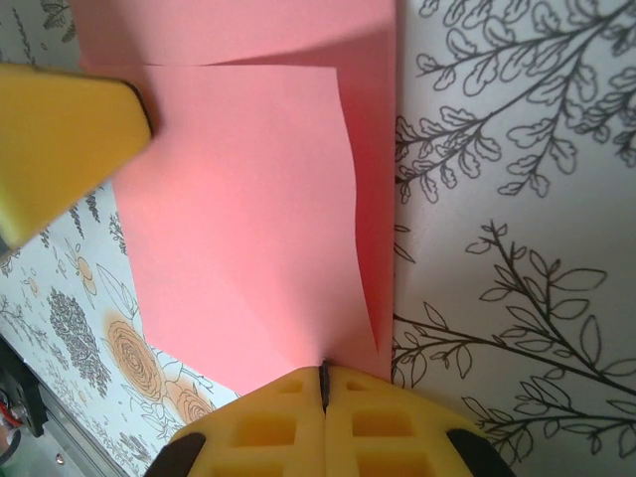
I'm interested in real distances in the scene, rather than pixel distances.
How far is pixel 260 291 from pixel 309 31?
0.06 m

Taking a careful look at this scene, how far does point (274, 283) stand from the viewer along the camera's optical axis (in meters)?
0.09

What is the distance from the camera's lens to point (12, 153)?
74 mm

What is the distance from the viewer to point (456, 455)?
0.06m

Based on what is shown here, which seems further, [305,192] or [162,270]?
[162,270]

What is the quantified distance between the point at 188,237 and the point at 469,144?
0.255 ft

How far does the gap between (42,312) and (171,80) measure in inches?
7.81

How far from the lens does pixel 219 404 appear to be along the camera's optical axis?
132 millimetres

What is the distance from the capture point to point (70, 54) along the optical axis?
4.48 inches

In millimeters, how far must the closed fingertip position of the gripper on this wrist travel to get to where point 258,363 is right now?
24

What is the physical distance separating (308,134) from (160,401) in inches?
5.55

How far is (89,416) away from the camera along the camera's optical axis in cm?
23.5

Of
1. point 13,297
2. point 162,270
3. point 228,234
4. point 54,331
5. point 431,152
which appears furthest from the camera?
point 13,297

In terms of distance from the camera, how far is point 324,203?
0.247 feet

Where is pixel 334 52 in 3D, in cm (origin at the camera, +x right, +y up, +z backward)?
(0.2, 3.1, -6.5)

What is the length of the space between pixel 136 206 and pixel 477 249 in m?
0.10

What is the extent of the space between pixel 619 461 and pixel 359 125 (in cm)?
6.8

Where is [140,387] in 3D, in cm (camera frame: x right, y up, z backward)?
(-7.9, -6.5, -16.9)

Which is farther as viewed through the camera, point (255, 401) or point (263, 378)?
point (263, 378)

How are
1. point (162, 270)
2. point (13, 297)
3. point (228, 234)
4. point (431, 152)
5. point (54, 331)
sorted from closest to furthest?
point (431, 152)
point (228, 234)
point (162, 270)
point (54, 331)
point (13, 297)

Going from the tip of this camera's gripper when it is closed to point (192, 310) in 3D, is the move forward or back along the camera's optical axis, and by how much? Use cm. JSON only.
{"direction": "forward", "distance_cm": 2.6}

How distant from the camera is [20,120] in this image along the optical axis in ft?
0.25

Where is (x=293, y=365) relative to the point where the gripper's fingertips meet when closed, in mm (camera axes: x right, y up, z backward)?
(-8, 3, -5)

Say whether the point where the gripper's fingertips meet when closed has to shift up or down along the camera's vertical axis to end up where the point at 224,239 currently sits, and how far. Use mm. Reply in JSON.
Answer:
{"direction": "up", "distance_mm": 35}

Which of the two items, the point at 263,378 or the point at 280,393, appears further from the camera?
the point at 263,378

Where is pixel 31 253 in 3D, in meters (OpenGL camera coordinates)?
(-0.148, -0.008, -0.196)

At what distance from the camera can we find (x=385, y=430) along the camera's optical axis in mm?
72
